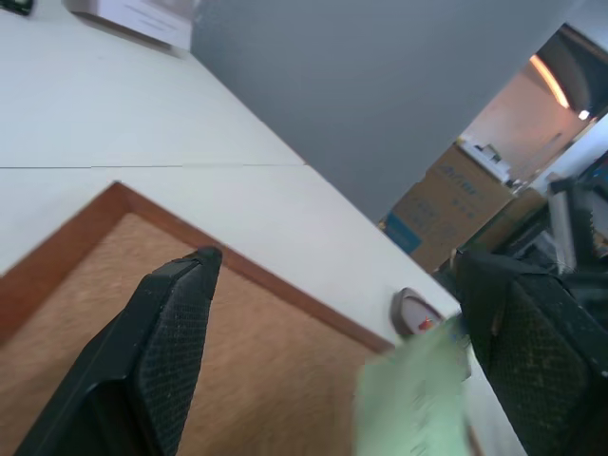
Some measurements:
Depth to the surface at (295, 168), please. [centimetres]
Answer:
approximately 54.9 centimetres
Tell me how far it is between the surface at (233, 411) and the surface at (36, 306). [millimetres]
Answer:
approximately 90 millimetres
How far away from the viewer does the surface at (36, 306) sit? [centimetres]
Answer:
approximately 14.3 centimetres
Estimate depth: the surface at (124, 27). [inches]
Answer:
approximately 19.9 inches
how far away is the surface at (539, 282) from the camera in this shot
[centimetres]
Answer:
approximately 7.2 centimetres
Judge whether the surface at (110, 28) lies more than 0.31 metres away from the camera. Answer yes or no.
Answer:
yes
